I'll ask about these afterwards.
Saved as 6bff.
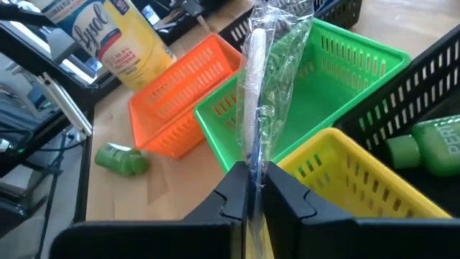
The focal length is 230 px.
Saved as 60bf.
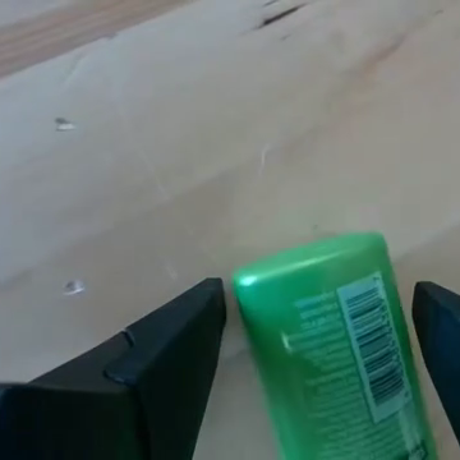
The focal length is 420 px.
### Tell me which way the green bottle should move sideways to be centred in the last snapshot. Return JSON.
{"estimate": "left"}

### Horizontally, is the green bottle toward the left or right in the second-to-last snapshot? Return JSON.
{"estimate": "left"}

